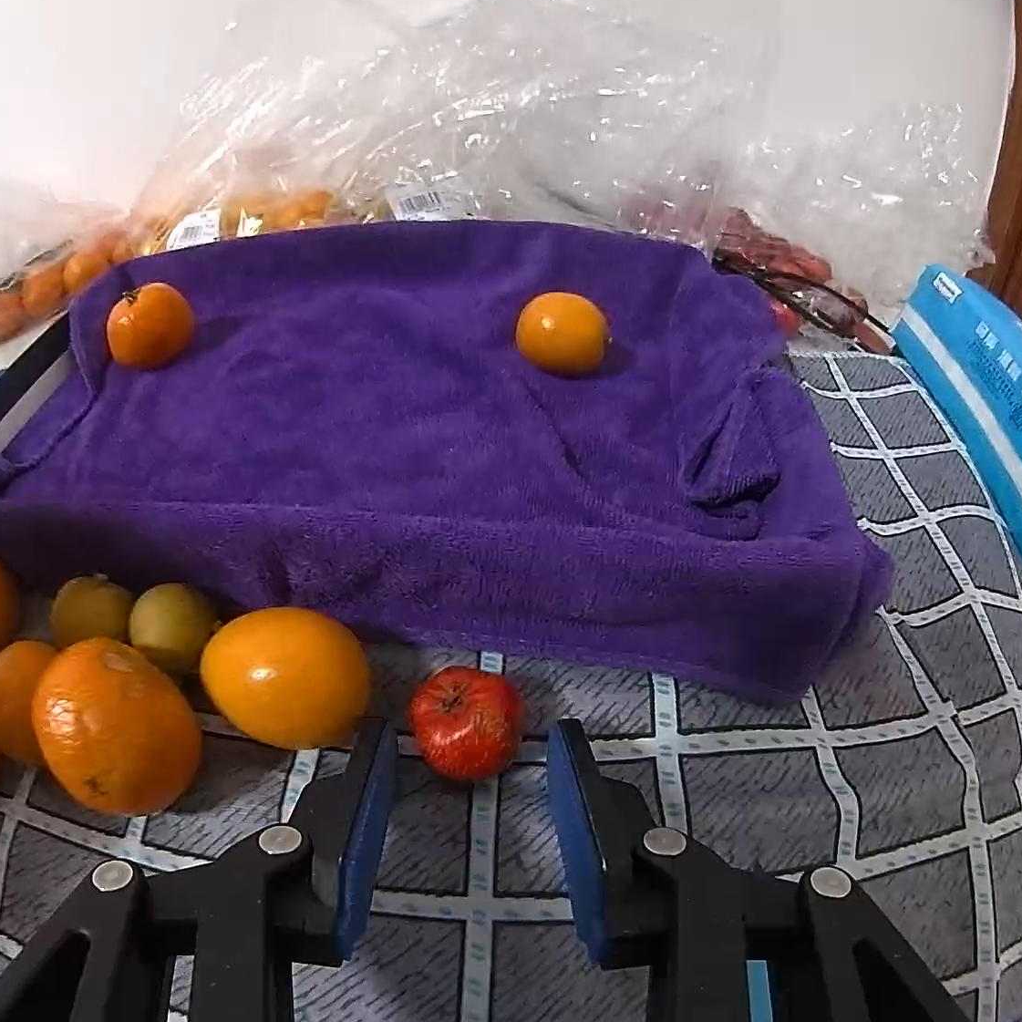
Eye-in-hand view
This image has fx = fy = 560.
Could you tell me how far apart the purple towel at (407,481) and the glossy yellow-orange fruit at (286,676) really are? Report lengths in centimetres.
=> 7.9
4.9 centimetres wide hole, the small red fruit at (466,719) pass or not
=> Yes
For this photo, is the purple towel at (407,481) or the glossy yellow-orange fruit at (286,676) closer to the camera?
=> glossy yellow-orange fruit
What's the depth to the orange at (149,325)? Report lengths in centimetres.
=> 19.8
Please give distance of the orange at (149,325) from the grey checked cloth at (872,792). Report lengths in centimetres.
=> 30.6
